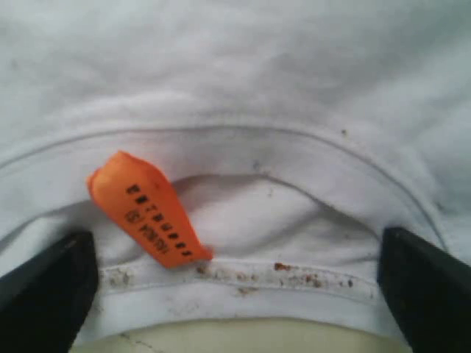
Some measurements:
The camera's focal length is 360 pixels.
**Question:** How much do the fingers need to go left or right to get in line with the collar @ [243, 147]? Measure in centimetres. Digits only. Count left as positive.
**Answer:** -0.1

